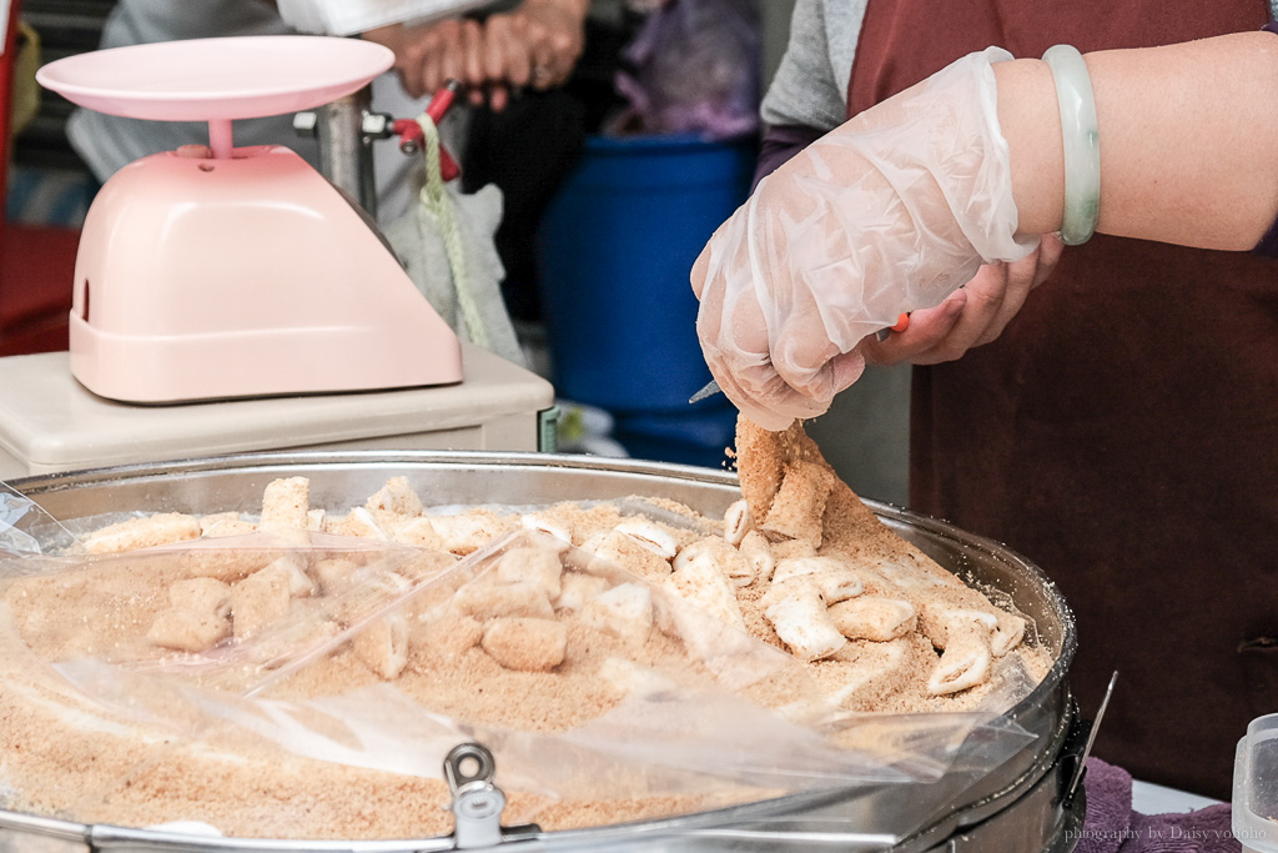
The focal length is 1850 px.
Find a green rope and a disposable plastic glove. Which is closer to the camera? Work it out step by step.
Green rope: pixel (449, 232), depth ≈ 133.3 cm
Disposable plastic glove: pixel (855, 242), depth ≈ 88.9 cm
Compare the depths: 88.9 < 133.3
Answer: disposable plastic glove
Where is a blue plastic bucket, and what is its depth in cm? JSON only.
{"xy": [635, 266], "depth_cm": 184.9}
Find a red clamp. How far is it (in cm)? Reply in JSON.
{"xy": [436, 115], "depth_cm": 126.8}
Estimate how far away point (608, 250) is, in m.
1.845
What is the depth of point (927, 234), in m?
0.888
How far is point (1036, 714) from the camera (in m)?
0.806
